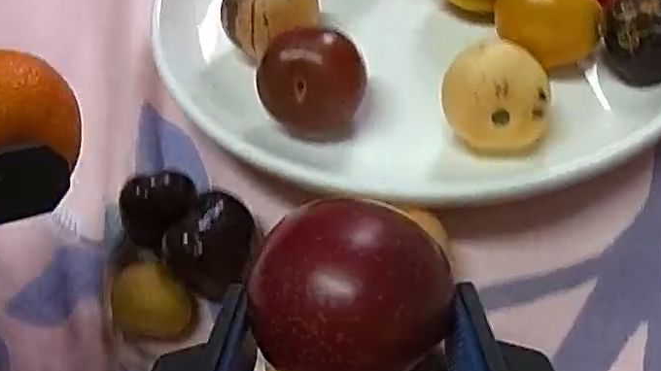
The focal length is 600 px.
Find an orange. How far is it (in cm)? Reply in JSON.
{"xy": [4, 109], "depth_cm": 13.5}
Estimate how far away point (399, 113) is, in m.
0.232
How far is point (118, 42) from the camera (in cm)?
29.5
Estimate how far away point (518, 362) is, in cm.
9.3
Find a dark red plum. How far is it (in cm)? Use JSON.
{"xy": [349, 300], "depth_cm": 9.8}
